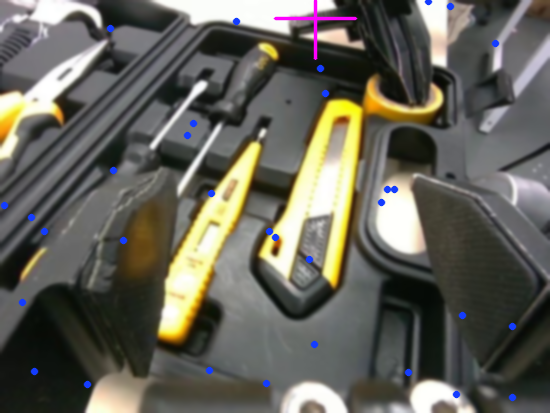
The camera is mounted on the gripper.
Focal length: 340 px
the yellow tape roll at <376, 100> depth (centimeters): 20.8
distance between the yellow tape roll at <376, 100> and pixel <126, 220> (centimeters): 18.4
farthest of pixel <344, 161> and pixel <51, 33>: pixel <51, 33>
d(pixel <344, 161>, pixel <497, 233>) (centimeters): 12.9
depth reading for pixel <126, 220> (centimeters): 6.2
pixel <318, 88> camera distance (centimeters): 22.7
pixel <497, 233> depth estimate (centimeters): 6.5
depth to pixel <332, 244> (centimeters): 15.5
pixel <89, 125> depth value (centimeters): 18.5
